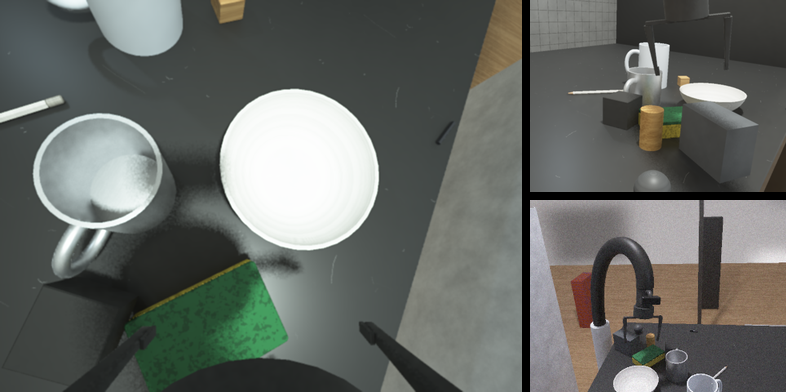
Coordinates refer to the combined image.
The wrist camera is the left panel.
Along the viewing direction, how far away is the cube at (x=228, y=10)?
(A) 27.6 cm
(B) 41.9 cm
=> A
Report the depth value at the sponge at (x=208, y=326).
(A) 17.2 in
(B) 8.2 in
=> B
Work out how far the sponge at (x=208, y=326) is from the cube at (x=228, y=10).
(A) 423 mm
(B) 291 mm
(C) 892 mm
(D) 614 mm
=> B
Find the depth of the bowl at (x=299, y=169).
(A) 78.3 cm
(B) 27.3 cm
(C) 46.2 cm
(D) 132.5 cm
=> B
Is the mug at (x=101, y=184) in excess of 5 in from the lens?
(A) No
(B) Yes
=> B
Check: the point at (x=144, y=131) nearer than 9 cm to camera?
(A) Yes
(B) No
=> B
